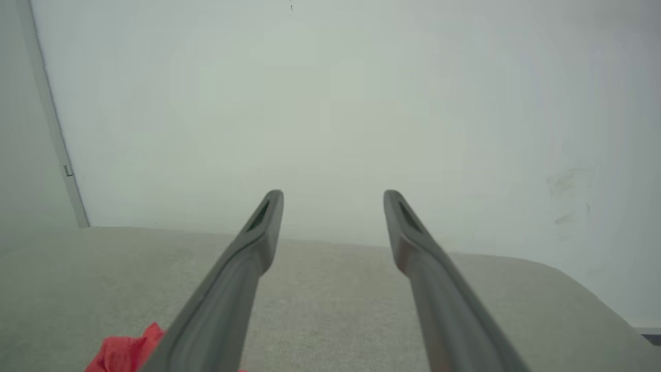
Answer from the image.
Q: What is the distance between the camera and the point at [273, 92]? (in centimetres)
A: approximately 62.4 centimetres
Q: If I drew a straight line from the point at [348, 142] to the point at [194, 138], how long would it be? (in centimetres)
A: approximately 42.4 centimetres
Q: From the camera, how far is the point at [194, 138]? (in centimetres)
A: approximately 69.3 centimetres
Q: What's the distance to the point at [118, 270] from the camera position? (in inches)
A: approximately 16.1 inches
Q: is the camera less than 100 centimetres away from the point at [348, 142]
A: yes
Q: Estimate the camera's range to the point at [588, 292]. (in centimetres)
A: approximately 38.0 centimetres
